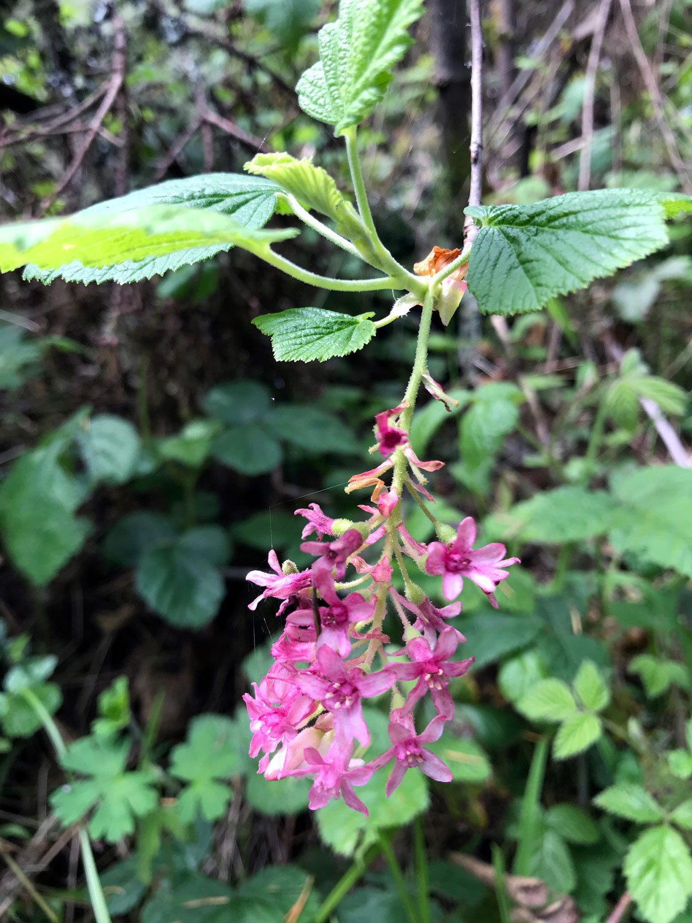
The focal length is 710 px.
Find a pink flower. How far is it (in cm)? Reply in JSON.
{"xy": [344, 692], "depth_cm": 10.0}
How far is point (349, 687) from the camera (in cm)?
10.0
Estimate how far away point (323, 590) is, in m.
0.10
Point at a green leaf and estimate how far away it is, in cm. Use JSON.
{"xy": [169, 193], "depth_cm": 11.7}
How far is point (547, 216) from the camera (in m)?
0.11
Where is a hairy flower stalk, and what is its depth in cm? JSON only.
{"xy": [354, 620], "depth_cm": 9.9}
